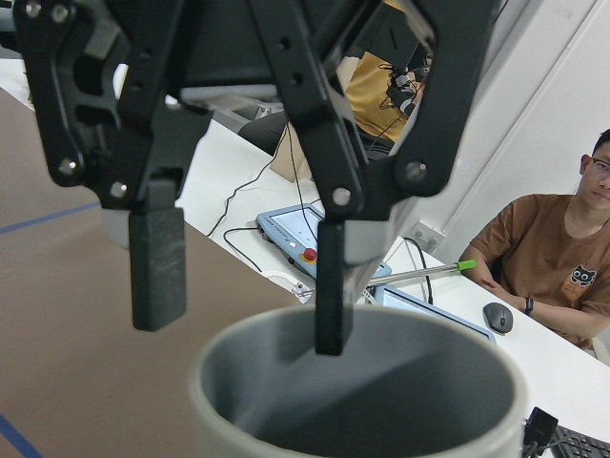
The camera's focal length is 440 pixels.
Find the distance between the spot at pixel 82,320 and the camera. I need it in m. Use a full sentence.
Looking through the camera, the spot at pixel 82,320 is about 0.522m away.
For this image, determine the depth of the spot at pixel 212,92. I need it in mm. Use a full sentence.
Along the camera's viewing axis, the spot at pixel 212,92 is 117mm out.
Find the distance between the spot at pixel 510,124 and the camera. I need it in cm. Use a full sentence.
The spot at pixel 510,124 has a depth from the camera of 222.4cm.
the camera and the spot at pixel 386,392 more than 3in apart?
yep
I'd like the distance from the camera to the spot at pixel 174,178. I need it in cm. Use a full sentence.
From where the picture was taken, the spot at pixel 174,178 is about 13.3cm away.
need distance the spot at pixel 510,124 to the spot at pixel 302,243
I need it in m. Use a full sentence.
The distance separating the spot at pixel 510,124 and the spot at pixel 302,243 is roughly 1.693m.
